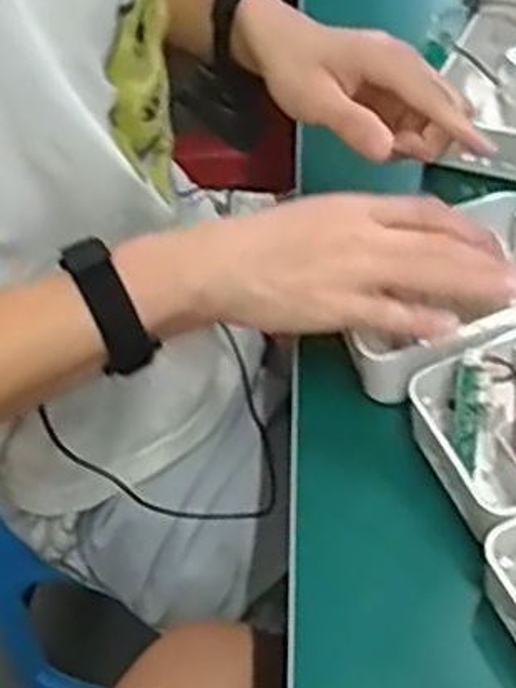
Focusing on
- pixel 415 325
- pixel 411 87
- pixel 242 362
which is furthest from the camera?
pixel 242 362

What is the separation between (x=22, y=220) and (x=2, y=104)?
0.245 feet

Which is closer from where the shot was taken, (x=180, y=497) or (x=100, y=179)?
(x=100, y=179)

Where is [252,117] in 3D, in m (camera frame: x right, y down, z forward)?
(-0.002, -0.148, 0.660)

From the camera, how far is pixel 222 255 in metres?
0.504

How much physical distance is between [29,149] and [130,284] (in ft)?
0.295

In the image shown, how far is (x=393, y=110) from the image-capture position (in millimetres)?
587

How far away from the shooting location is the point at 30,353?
49.2 cm

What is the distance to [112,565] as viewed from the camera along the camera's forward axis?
2.367 feet

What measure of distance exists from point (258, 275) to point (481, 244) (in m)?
0.124

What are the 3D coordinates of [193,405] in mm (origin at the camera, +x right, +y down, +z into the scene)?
(-48, 49, 727)

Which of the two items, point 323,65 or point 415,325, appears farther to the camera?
point 323,65

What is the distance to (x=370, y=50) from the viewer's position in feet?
1.820

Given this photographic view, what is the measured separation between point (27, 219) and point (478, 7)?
1.153 ft

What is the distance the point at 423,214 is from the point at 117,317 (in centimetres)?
17.4

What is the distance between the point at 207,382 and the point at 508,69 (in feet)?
1.026

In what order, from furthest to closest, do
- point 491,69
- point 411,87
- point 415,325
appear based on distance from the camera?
point 491,69
point 411,87
point 415,325

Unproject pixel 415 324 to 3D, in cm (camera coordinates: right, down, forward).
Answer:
(8.1, -0.9, 48.4)

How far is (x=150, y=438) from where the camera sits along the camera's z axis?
0.706 meters

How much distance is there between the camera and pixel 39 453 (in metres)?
0.714

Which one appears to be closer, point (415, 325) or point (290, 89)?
point (415, 325)

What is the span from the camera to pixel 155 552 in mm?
709

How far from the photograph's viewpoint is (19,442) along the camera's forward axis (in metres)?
0.707
